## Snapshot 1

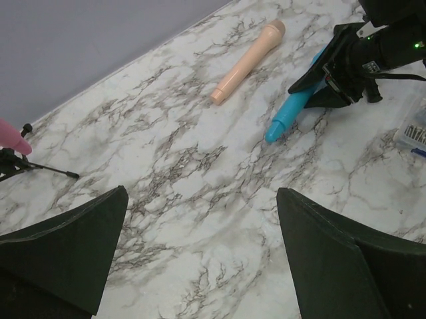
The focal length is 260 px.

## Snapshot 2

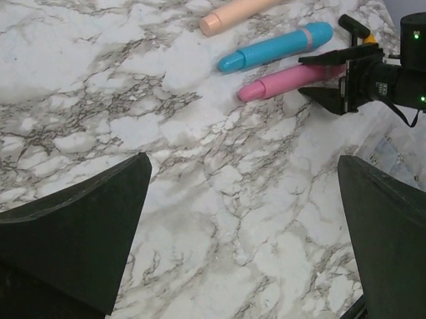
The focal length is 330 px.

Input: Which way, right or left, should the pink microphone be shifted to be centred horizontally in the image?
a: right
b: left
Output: b: left
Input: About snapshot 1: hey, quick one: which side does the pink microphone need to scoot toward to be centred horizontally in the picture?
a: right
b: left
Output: a: right
